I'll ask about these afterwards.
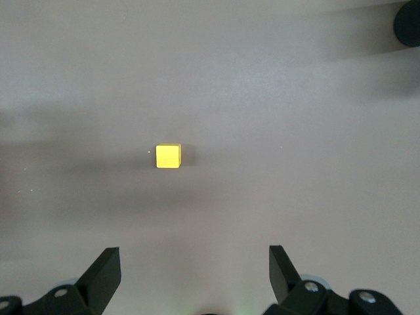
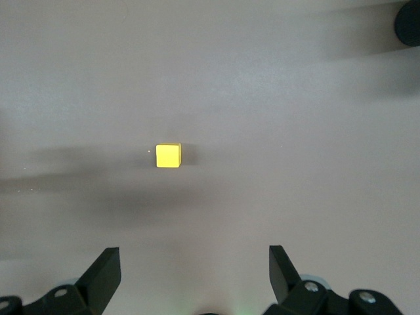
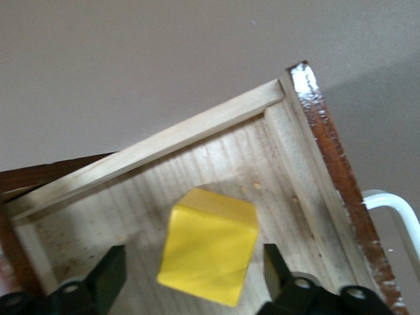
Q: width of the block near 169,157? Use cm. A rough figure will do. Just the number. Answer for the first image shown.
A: 6
